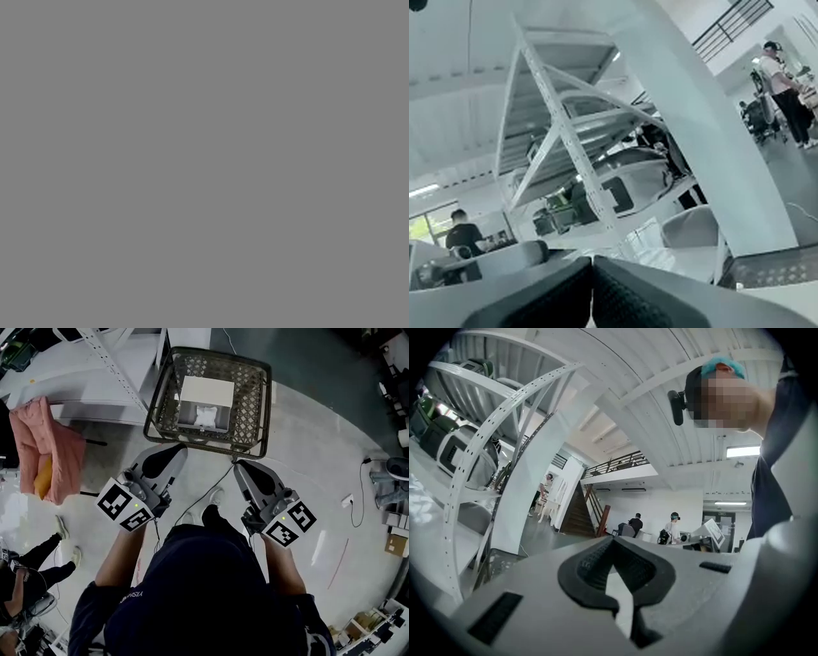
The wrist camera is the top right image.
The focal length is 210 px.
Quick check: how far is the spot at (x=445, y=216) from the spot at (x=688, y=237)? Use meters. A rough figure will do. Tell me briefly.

Just about 5.0 m.

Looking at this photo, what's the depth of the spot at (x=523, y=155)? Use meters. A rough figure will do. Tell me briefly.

Maybe 1.9 m.

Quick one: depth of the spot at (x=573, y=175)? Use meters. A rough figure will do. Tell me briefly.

About 1.9 m.

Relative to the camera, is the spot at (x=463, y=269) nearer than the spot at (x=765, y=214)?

yes

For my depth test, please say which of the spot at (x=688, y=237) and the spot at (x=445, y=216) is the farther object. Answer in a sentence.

I'd go with the spot at (x=445, y=216).

